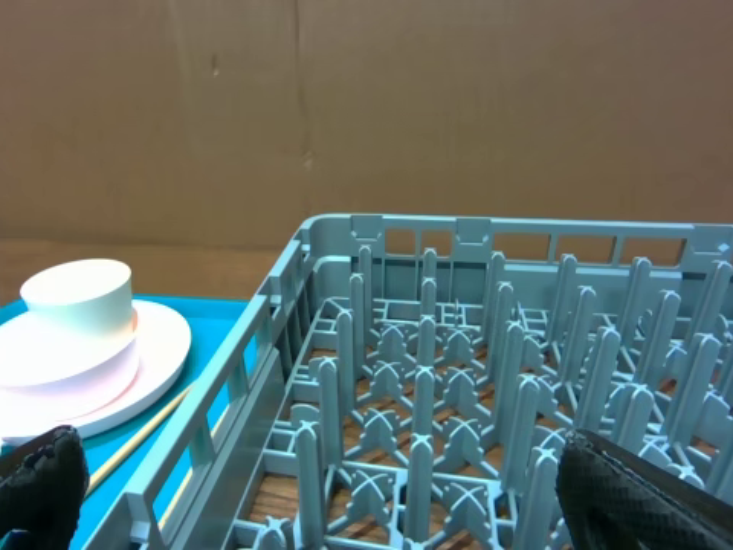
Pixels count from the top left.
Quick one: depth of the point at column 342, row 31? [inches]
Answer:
20.5
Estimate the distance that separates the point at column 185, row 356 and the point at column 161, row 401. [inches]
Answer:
1.5
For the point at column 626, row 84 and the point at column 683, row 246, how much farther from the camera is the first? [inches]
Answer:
4.0
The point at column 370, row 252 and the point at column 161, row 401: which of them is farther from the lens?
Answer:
point at column 370, row 252
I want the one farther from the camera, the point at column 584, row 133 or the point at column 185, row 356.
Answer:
point at column 584, row 133
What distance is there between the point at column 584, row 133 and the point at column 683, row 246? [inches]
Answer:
7.0
